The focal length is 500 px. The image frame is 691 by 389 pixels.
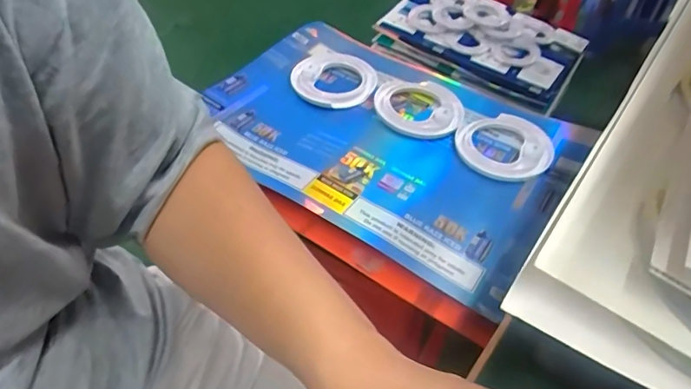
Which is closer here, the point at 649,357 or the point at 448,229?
the point at 649,357

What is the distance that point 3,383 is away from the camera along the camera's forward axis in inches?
11.92

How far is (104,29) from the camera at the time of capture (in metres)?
0.239

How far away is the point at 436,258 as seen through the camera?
57.7 centimetres

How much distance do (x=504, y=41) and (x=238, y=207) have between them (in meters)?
1.279

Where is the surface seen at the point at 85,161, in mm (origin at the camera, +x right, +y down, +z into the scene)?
(-143, -18, 273)

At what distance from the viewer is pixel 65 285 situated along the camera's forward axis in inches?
12.34

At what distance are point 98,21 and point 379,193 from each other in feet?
1.453

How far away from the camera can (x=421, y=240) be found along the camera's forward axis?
59.5 centimetres

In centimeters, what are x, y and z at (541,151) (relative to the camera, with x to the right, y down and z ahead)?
(26.9, -5.9, 68.2)

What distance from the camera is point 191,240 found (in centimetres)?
32.9

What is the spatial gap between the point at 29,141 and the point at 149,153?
3.08 inches

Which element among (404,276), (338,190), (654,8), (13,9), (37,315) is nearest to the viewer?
(13,9)

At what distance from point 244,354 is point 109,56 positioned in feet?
1.169

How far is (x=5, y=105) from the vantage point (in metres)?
0.212

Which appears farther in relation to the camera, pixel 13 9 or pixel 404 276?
pixel 404 276

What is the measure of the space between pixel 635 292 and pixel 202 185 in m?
0.258

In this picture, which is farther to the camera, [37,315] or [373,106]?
[373,106]

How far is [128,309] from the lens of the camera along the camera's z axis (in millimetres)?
432

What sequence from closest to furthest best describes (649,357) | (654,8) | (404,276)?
(649,357)
(404,276)
(654,8)

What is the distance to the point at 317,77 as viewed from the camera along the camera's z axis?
0.799 m

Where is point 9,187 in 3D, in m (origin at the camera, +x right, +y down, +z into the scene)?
(-0.159, -0.003, 0.235)

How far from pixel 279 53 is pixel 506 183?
16.77 inches
